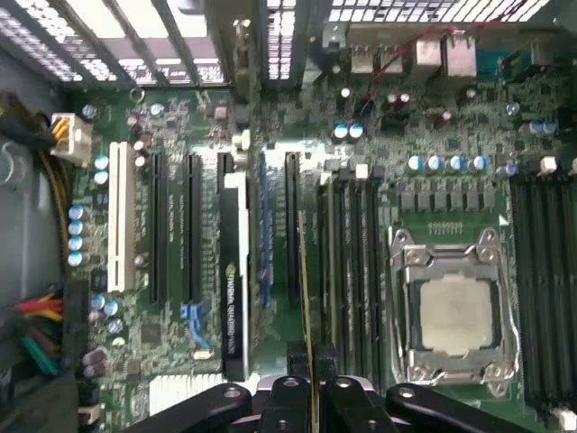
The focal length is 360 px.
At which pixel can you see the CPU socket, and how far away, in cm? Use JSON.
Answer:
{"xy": [454, 311], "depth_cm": 21.2}

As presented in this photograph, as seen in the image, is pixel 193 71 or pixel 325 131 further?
pixel 325 131

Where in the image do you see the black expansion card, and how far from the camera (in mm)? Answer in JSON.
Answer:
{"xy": [234, 271], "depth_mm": 149}

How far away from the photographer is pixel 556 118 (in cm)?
23.2

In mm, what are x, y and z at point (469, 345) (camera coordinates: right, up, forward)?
(109, -74, 211)

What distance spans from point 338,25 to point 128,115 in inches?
5.39

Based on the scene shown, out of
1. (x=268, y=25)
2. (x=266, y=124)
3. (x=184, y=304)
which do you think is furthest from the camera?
(x=266, y=124)

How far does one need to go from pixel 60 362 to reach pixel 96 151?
122 millimetres

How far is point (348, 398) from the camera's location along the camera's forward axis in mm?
102

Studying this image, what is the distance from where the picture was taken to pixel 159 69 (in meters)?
0.200

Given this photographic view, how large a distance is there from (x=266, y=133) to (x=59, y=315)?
0.508 ft

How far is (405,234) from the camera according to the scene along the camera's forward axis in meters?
0.220

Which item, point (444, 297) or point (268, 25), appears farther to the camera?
point (444, 297)

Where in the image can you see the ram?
(306, 288)

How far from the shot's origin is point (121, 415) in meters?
0.209

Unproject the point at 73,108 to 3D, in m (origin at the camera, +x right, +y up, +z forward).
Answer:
(-0.133, 0.070, 0.220)

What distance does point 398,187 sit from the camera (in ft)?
0.733

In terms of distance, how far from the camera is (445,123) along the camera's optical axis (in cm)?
22.3

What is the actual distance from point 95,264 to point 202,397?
5.69 inches

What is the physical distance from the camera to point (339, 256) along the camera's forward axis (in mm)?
217
